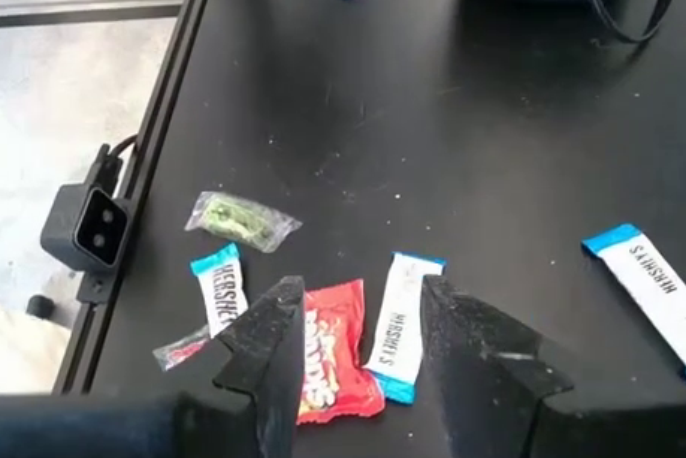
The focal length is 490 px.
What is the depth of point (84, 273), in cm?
32.7
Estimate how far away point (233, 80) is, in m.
0.403
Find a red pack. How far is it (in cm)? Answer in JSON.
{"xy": [340, 386], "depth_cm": 26.1}
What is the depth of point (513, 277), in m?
0.290
